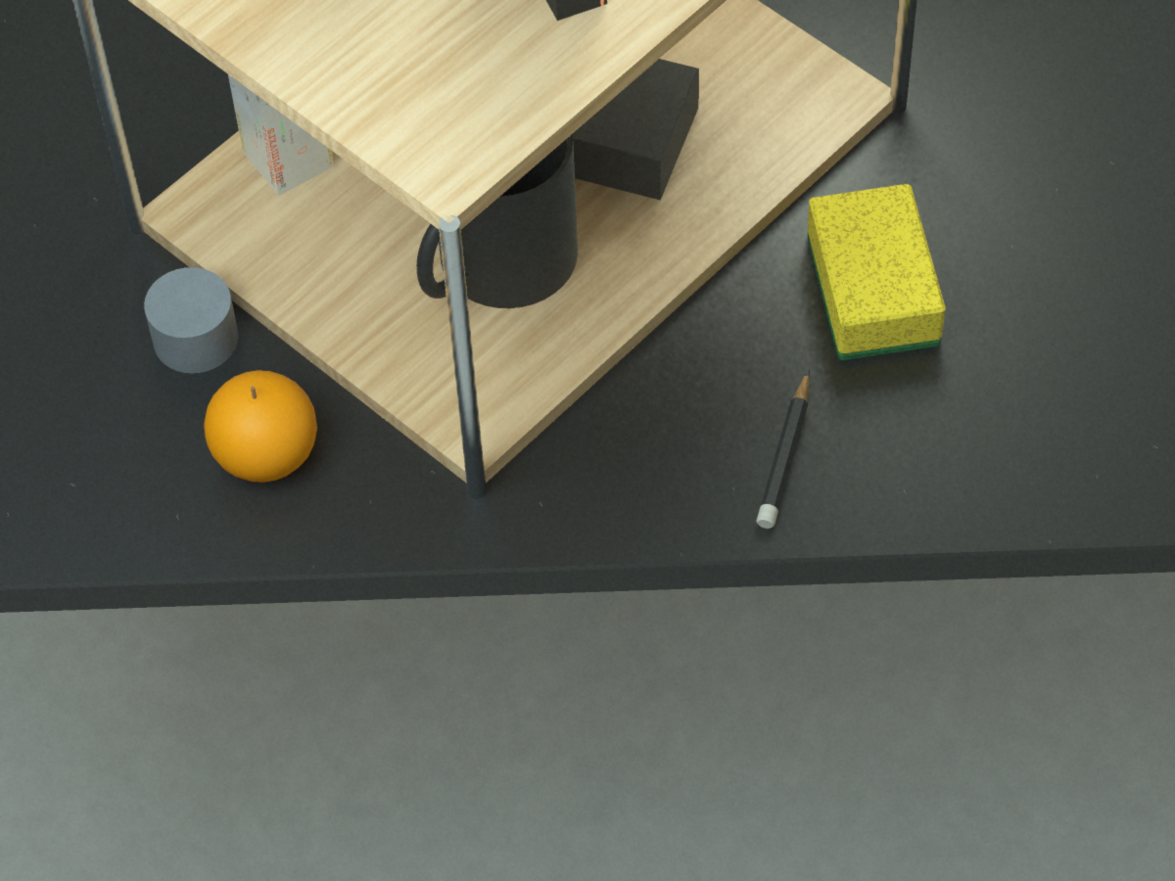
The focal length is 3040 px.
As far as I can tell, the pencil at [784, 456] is 5.9 ft from the camera.
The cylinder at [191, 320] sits 6.0 ft from the camera.
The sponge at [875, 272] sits 6.0 ft from the camera.
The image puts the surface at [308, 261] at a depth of 6.2 ft.
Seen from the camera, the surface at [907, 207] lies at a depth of 6.1 ft.
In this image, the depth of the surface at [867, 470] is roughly 5.9 ft.
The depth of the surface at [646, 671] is 9.0 ft.
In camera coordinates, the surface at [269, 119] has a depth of 6.1 ft.
